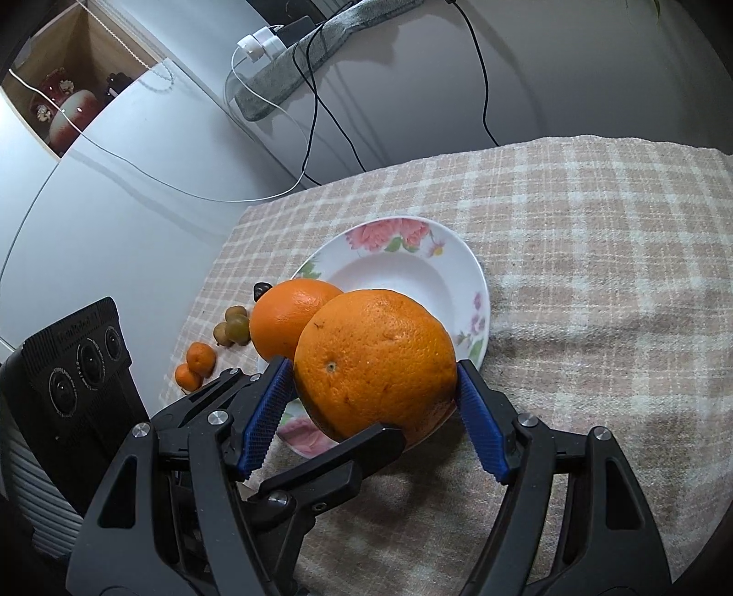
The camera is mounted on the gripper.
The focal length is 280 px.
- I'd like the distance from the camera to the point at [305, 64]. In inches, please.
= 13.1
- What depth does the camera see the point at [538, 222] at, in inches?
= 6.9
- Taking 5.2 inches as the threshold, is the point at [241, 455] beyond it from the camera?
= no
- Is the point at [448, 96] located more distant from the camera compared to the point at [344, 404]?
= yes
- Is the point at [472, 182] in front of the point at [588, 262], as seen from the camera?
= no
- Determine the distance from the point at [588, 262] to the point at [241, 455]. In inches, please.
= 7.9
